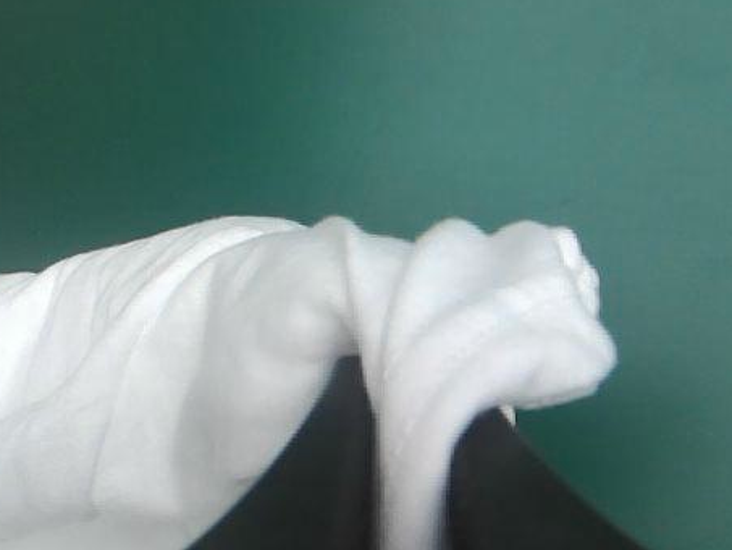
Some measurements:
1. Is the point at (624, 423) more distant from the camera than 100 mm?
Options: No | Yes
Yes
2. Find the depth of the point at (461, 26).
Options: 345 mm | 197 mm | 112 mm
197 mm
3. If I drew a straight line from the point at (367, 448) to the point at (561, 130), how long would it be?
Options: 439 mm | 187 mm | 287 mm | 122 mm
122 mm
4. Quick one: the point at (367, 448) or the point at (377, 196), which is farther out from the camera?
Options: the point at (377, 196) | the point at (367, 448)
the point at (377, 196)
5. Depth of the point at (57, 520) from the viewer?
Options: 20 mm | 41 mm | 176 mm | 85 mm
176 mm
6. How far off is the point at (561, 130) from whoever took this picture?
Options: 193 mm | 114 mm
193 mm
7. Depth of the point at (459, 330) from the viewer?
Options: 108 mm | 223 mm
108 mm
